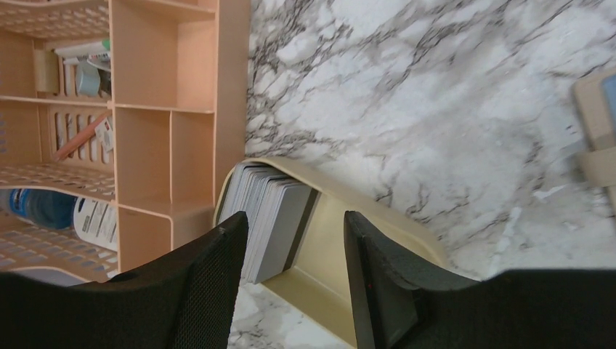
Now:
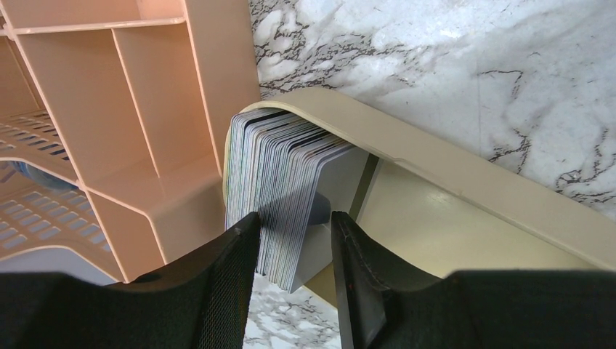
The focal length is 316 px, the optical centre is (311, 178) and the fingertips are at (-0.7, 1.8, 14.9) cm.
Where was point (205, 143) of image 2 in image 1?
[203, 188]
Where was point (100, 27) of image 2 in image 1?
[165, 109]
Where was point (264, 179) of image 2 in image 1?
[250, 197]
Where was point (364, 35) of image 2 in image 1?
[311, 132]
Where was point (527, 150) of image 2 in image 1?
[391, 196]
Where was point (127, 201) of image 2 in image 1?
[155, 210]
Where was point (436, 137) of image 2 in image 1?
[346, 186]
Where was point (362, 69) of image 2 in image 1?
[309, 149]
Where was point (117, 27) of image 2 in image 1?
[174, 111]
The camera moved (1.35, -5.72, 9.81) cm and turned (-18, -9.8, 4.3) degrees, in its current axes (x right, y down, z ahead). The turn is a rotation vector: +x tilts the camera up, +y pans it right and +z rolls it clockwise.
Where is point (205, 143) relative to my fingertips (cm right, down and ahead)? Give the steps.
Same point in image 1: (203, 188)
Lens distortion: small
With the camera's turn undone = (203, 188) rotated by (18, 9.8, -4.3) degrees = (255, 94)
Disparity in x = 255 − 205 = 50 px
Pixels from centre = 255 − 311 = -56 px
Depth = (focal length × move right − pixels from centre × move ahead) / disparity = (316 × 1.35 − (-56) × 9.81) / 50 = (426.6 − (-549.36)) / 50 = 975.96 / 50 = 19.5 cm
Right of the camera = (x − centre x) × depth / focal length = (205 − 311) × 19.5 / 316 = -6.5 cm
Down from the camera = (y − centre y) × depth / focal length = (143 − 178) × 19.5 / 316 = -2.2 cm
Offset = (right, down, depth) − fingertips = (-6.5, -2.2, 19.5) − (-0.7, 1.8, 14.9) = (-5.8, -4.0, 4.6) cm
Between the fingers? no
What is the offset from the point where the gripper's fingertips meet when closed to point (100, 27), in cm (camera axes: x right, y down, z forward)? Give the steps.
Same point in image 1: (165, 109)
Lens distortion: small
With the camera's turn undone = (165, 109) rotated by (18, 9.8, -4.3) degrees = (205, 13)
Disparity in x = 205 − 100 = 105 px
Pixels from centre = 205 − 311 = -106 px
Depth = (focal length × move right − pixels from centre × move ahead) / disparity = (316 × 1.35 − (-106) × 9.81) / 105 = (426.6 − (-1039.86)) / 105 = 1466.46 / 105 = 14.0 cm
Right of the camera ≈ -9.5 cm
Down from the camera ≈ -6.8 cm
Offset = (right, down, depth) − fingertips = (-9.5, -6.8, 14.0) − (-0.7, 1.8, 14.9) = (-8.8, -8.6, -0.9) cm
Between the fingers? no
